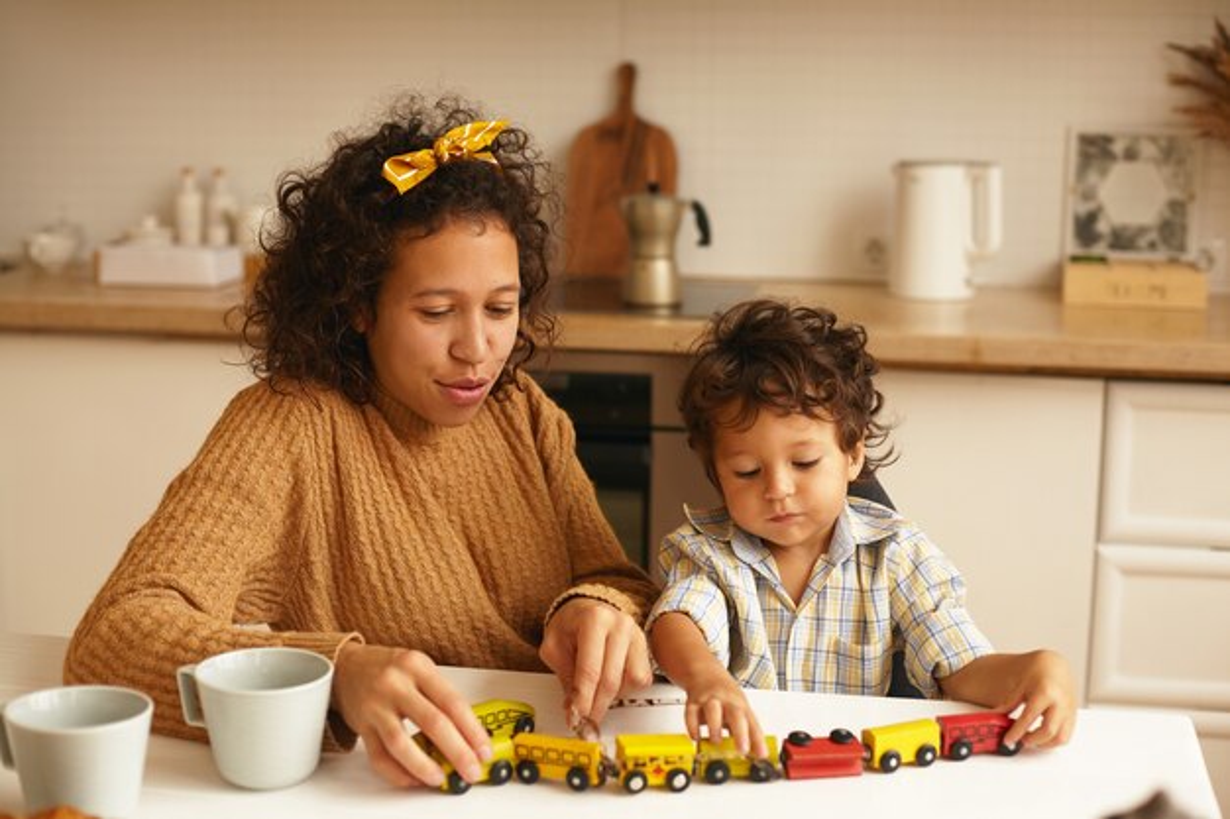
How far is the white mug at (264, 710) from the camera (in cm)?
104.4
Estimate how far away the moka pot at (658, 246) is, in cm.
277.9
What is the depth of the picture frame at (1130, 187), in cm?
302.3
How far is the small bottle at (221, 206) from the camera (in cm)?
315.2
